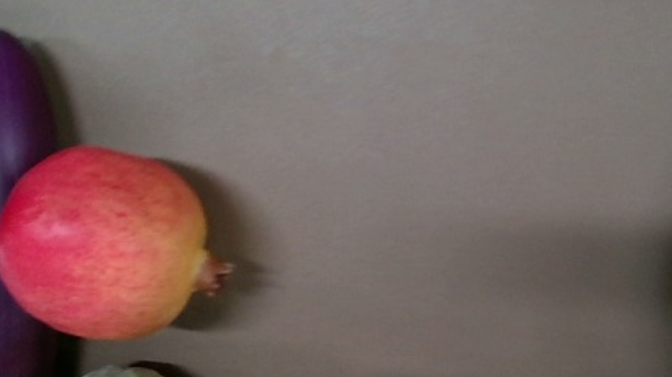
- Hit the pomegranate seen at (99, 253) sideways toward the farthest side edge of the frame. Which way is that, right or left?
- Right.
- Taking max over x of the image's centre point and the pomegranate seen at (99, 253), which would be picked, the centre or the object?
- The centre.
